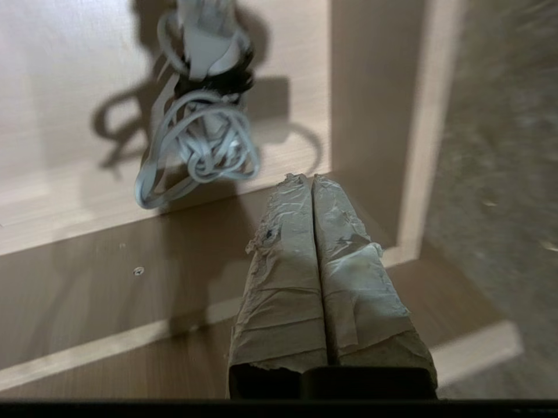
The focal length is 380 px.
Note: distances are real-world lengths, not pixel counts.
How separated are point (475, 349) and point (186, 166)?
0.787ft

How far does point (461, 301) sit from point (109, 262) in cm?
26.5

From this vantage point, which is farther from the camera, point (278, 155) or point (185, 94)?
point (278, 155)

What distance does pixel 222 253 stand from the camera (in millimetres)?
301

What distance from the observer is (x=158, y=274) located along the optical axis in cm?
28.5

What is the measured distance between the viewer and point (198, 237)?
315mm

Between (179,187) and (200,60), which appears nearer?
(200,60)

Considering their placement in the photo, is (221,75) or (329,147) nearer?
(221,75)

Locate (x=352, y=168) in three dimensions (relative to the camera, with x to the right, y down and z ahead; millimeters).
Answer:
(64, -35, 327)

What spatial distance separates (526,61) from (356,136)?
5.13 inches

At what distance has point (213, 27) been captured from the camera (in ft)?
0.776

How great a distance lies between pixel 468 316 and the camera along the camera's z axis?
250 mm

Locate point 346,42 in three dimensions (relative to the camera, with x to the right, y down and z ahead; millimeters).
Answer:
(51, -126, 283)

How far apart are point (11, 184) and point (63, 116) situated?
0.067m

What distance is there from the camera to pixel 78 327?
0.251 meters

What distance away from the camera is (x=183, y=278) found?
0.928ft

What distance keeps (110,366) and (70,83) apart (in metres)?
0.195

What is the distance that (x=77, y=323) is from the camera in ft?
0.832

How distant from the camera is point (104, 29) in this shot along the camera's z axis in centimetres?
25.1

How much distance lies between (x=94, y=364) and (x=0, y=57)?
20.8 centimetres

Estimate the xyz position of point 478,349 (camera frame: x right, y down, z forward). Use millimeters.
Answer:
(128, 90, 239)
